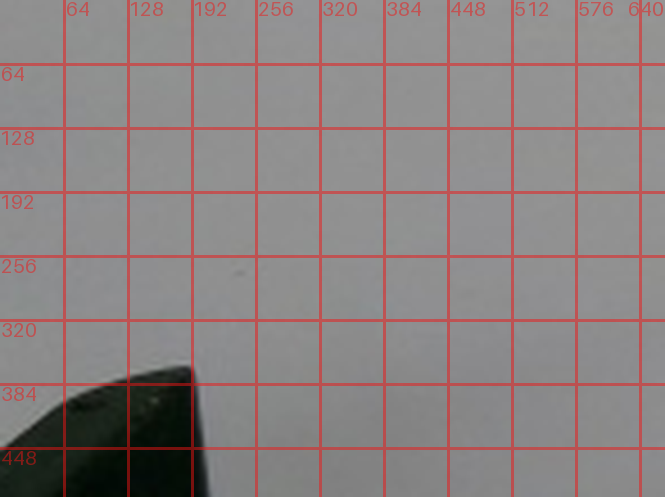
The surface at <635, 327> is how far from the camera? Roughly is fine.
219 millimetres
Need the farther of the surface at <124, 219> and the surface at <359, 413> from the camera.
the surface at <124, 219>
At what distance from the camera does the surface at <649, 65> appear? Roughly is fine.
310 millimetres
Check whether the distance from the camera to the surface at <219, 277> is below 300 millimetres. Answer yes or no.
yes
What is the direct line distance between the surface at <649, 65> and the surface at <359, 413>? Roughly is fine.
171 millimetres
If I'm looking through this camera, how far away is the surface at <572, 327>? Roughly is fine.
220 millimetres
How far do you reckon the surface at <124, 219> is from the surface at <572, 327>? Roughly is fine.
112 millimetres
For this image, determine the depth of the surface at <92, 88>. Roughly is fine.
302 millimetres
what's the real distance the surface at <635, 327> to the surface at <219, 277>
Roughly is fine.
97 millimetres
